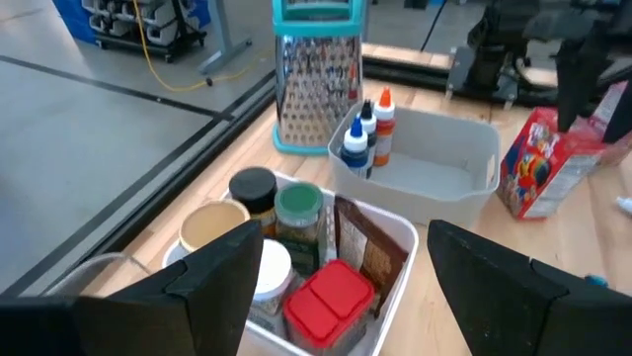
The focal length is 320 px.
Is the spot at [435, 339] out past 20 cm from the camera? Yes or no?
yes
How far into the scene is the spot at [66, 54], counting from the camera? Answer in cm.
Close to 294.1 cm.
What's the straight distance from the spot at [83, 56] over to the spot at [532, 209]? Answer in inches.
Just about 145.3 in.
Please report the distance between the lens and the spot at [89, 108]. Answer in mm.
The spot at [89, 108] sits about 2269 mm away.
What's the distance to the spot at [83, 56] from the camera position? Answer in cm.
290.6 cm.
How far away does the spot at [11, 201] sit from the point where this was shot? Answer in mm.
Estimated at 1634 mm.
